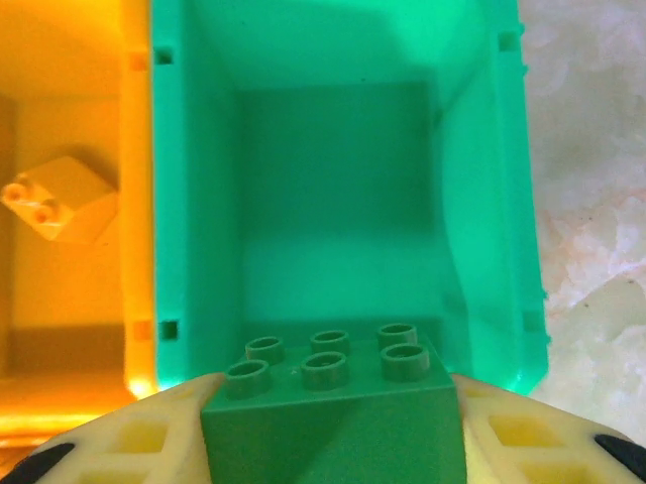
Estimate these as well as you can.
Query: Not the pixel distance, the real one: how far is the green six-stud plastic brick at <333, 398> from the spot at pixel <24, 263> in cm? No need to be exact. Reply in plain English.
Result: They're about 21cm apart.
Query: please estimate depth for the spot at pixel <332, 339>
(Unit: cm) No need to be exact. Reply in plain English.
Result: Its depth is about 9cm.
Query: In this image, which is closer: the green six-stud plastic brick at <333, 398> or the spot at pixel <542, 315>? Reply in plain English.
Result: That's the green six-stud plastic brick at <333, 398>.
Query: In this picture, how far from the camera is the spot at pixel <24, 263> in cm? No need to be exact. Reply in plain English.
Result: The depth is 20cm.
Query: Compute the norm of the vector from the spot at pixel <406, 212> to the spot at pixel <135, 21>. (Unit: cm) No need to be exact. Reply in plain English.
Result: Looks like 14cm.
